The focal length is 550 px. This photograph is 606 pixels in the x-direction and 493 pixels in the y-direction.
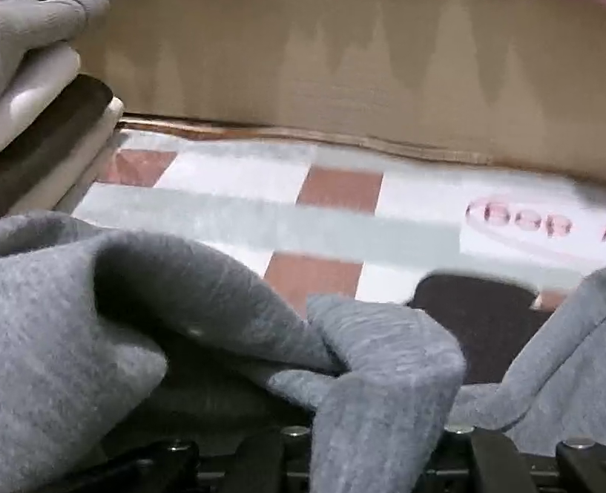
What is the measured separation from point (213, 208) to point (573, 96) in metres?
0.361

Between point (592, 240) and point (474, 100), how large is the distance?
18.2cm

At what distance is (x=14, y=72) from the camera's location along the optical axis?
38.9cm

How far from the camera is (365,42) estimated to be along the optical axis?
53.4 centimetres

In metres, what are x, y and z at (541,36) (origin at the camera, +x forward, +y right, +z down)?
(0.461, 0.220, -0.204)

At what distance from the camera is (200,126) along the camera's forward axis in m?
0.614

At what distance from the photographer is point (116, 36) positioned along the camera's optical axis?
0.624 meters

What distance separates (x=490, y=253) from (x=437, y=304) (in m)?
0.103

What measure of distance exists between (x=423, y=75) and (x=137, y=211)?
12.13 inches

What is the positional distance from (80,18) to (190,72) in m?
0.189

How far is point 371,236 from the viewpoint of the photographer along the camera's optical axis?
46.1cm

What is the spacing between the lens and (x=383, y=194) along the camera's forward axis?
51.2cm

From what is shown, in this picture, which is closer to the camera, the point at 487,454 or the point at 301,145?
the point at 487,454

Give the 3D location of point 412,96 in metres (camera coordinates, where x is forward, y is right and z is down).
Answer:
(0.549, 0.110, -0.156)

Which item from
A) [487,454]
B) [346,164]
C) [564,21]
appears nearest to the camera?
[487,454]

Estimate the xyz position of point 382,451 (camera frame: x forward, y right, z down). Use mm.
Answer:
(93, 14, 37)

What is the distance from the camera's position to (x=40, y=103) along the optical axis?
1.383 feet

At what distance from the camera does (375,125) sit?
0.582 metres

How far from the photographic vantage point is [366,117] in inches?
22.86

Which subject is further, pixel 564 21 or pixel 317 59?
pixel 317 59

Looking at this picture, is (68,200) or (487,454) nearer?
(487,454)

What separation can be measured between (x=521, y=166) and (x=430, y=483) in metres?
0.511

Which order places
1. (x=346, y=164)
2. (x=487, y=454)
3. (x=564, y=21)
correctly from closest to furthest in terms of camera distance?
(x=487, y=454) → (x=564, y=21) → (x=346, y=164)
